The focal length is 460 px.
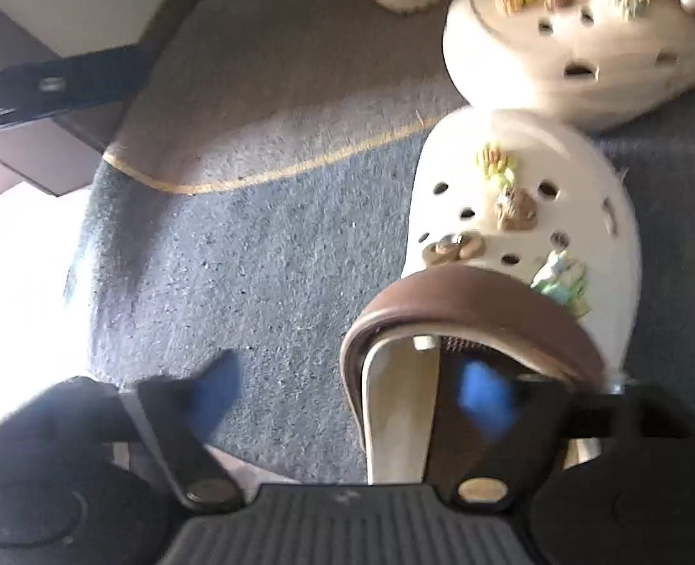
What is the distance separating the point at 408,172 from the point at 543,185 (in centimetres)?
12.9

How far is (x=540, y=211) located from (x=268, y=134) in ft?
0.891

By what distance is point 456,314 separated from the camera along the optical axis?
0.364 ft

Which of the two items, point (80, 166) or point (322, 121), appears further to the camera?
point (80, 166)

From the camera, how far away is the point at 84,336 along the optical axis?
0.425 meters

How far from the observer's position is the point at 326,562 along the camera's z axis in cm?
4.7

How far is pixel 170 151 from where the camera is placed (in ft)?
1.456

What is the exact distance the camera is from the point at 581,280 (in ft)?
0.515

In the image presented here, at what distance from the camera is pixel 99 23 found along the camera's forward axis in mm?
445

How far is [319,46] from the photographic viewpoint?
394 mm

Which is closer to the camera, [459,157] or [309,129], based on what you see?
[459,157]

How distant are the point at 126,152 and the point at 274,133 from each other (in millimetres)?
198

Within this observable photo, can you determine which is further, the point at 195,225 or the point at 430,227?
the point at 195,225

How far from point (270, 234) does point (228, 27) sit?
0.325m

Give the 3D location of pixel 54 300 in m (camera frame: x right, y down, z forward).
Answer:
(-0.381, 0.029, 0.522)

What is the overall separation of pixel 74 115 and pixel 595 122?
0.497 metres

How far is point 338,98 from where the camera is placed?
357 mm

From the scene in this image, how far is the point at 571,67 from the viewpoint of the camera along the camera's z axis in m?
0.205

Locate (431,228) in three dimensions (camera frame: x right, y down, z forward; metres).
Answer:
(0.036, -0.023, 0.198)

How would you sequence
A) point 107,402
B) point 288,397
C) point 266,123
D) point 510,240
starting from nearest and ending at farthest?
point 107,402 < point 510,240 < point 288,397 < point 266,123

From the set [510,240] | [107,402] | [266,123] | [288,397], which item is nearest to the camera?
[107,402]

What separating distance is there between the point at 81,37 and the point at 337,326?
458 millimetres

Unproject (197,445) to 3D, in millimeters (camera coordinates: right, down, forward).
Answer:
(-25, 27, 71)
